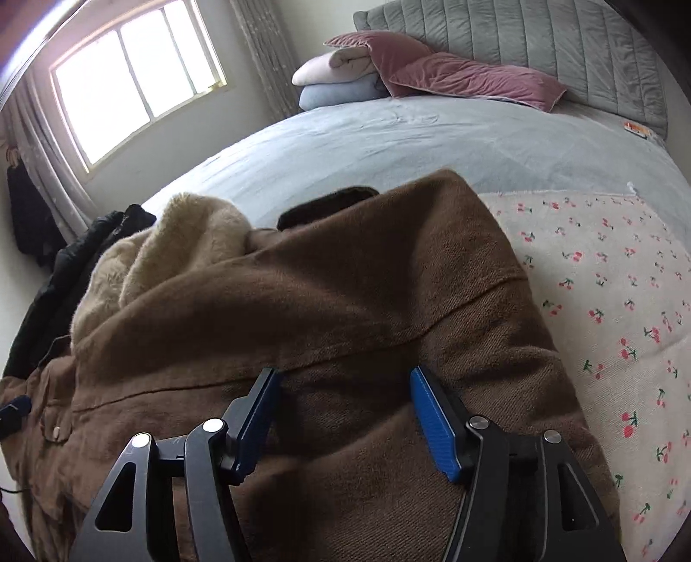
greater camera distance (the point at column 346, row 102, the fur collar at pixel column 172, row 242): the point at column 346, row 102
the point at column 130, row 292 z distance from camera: 180 millimeters
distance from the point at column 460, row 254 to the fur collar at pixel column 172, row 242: 230 millimeters
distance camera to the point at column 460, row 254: 121 millimeters
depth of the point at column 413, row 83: 766 millimeters
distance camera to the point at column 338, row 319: 128 millimeters
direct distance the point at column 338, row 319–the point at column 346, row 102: 1304 millimeters
